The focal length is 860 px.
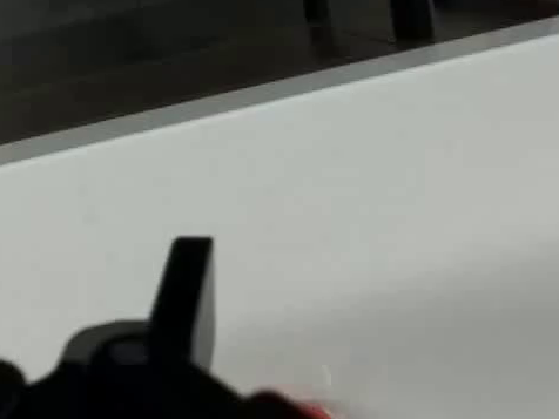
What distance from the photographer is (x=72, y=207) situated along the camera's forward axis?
0.33m

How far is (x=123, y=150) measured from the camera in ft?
1.08

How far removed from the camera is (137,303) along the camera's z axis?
1.148ft

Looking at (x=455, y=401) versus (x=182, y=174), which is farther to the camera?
(x=455, y=401)

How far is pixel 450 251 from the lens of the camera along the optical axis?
377mm

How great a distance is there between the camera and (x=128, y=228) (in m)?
0.34

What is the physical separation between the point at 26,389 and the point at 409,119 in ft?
0.87

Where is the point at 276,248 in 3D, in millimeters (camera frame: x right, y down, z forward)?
(-1, 16, 357)

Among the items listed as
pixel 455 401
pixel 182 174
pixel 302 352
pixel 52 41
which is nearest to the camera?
pixel 182 174

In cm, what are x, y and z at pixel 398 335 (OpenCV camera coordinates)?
(5.3, 5.5, 38.3)

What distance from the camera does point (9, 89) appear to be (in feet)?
3.68

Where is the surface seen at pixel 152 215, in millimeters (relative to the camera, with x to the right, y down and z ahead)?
(-50, 2, 341)

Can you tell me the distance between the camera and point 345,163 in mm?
354

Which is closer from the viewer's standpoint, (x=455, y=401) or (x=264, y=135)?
(x=264, y=135)

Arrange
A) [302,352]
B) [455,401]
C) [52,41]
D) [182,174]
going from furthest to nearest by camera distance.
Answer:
[52,41]
[455,401]
[302,352]
[182,174]

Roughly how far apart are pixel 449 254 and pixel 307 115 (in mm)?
91

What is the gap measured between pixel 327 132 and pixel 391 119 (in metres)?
0.03

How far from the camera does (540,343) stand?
0.40 metres

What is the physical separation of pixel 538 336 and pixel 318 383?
10.6 centimetres

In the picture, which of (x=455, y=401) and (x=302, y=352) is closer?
(x=302, y=352)

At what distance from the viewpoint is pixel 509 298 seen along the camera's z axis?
15.40 inches

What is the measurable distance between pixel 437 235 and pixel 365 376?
71mm

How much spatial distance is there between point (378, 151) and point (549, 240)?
94 millimetres
